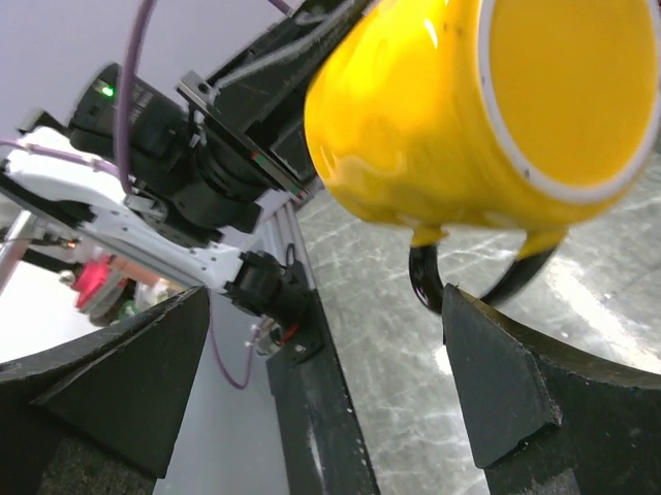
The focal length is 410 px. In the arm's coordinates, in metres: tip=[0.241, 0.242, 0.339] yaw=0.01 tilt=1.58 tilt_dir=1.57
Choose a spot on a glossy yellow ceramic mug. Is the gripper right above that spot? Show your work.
Glossy yellow ceramic mug: pixel (492, 113)
Going straight down, the gripper lands at: (569, 461)
Offset right in the image ≈ 0.079 m, ignoring height (the point only appears left of the landing spot because of the viewpoint)
Offset up in the image ≈ -0.004 m
Image right, in the arm's axes = (cos(yaw), sin(yaw)) = (cos(0.01), sin(0.01)) = (1.000, 0.010)
Image up, in the arm's axes = (-sin(yaw), cos(yaw)) = (-0.010, 1.000)
Move = offset right × image right + offset up × image up = 0.079 × (1.000, 0.010) + (-0.004) × (-0.010, 1.000) = (0.079, -0.003) m
New position = tip + move = (0.241, 0.242) + (0.079, -0.003) = (0.320, 0.239) m
Distance to move = √(0.079² + (-0.003)²) = 0.079 m
Lined up (within 0.02 m)? 0.079 ≥ 0.02, so no
